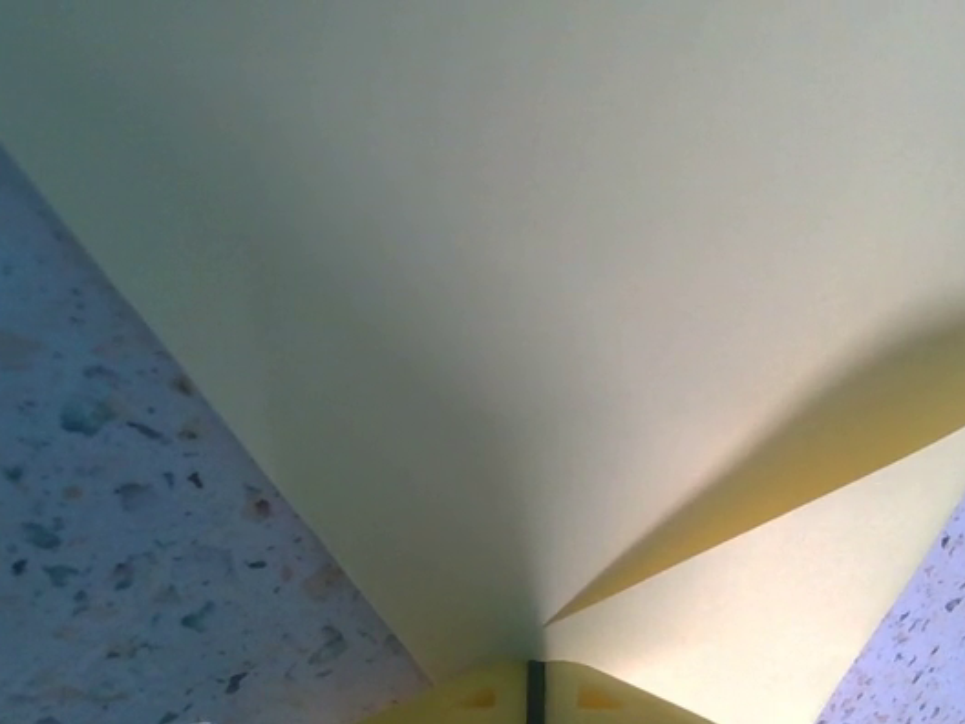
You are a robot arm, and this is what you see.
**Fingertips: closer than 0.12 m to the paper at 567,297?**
yes

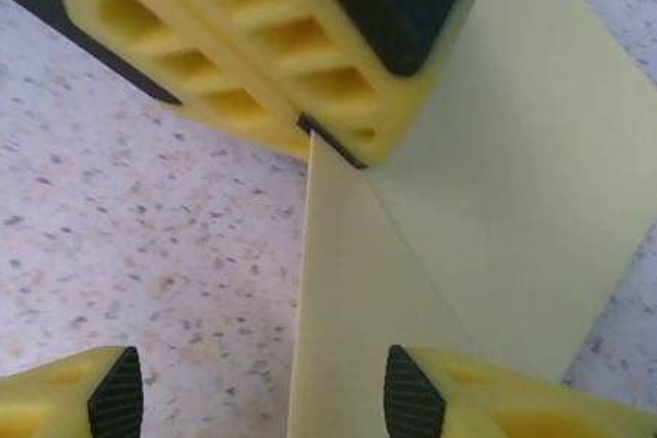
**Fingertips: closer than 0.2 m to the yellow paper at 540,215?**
yes

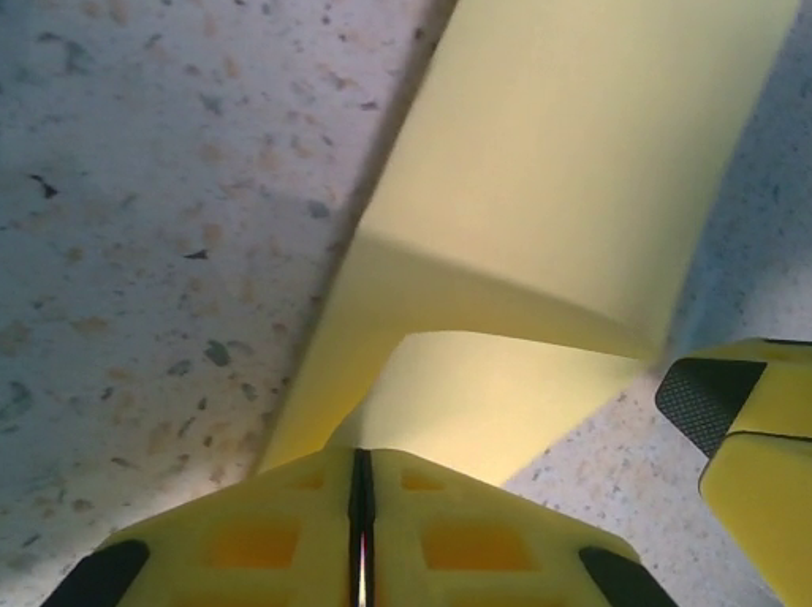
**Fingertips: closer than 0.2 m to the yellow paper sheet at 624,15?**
yes

